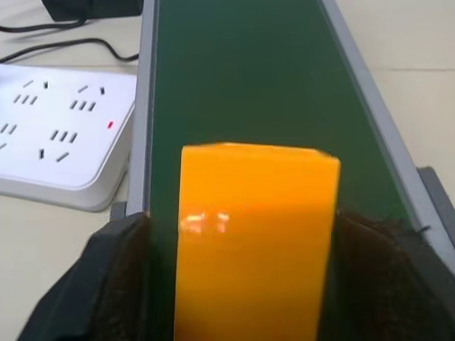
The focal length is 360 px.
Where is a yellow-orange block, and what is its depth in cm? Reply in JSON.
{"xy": [251, 253], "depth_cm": 8.6}
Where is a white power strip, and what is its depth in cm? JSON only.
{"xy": [25, 136], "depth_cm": 23.7}
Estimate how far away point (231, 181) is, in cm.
8.8
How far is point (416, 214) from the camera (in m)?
0.111
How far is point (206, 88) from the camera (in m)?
0.141
